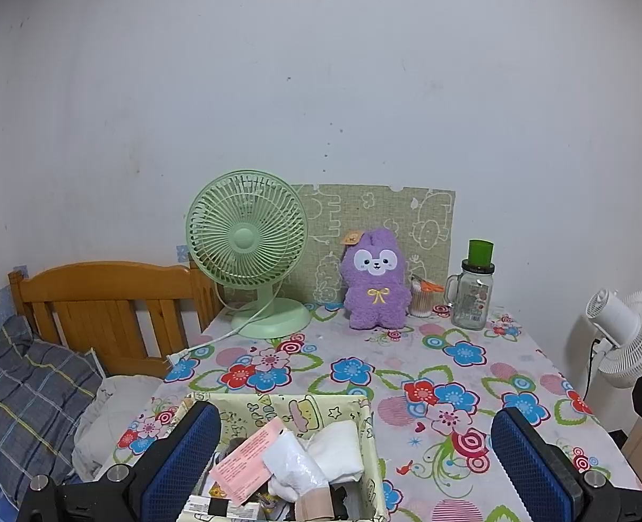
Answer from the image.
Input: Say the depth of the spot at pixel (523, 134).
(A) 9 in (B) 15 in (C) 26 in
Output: C
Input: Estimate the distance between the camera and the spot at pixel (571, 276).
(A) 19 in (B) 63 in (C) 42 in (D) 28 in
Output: D
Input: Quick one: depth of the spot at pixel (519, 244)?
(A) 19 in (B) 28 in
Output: B
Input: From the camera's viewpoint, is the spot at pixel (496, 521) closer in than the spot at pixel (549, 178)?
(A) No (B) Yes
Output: B
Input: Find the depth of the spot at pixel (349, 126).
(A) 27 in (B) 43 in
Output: A
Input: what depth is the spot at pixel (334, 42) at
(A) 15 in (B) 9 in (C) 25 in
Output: C
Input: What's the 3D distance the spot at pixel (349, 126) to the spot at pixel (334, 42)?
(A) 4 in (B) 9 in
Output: B
